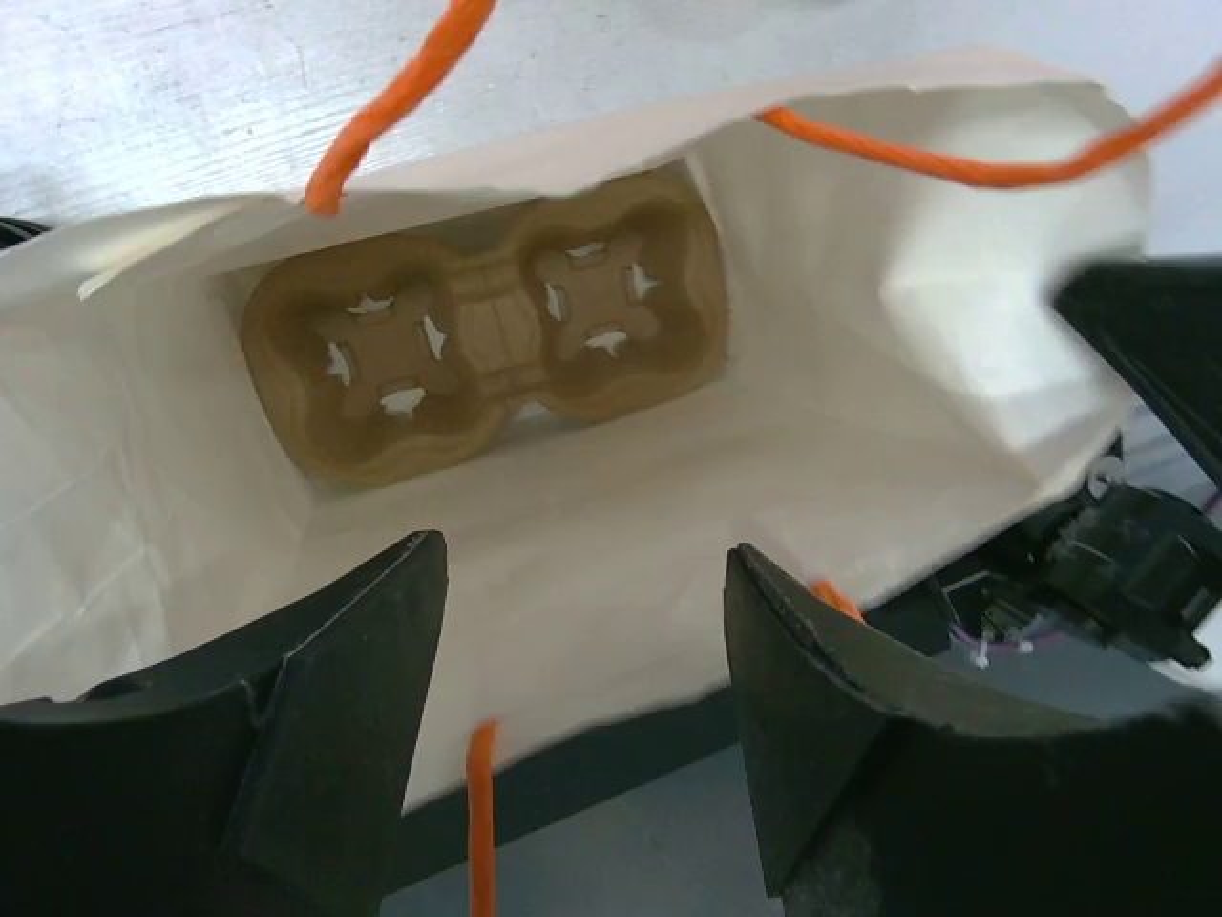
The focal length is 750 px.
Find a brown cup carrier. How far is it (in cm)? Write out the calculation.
Pixel: (396, 348)
Opposite edges: (257, 390), (722, 279)
Size in the image = sqrt((722 - 257)^2 + (390 - 279)^2) = 478 px
Actual size ≈ 21.8 cm
Depth = focal length * actual size / size in the image = 750 * 21.8 / 478 = 34.2 cm
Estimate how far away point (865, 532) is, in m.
0.196
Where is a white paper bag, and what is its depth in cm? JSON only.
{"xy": [905, 396], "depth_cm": 21.5}
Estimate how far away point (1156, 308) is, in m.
0.162
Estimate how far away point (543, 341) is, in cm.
35.8
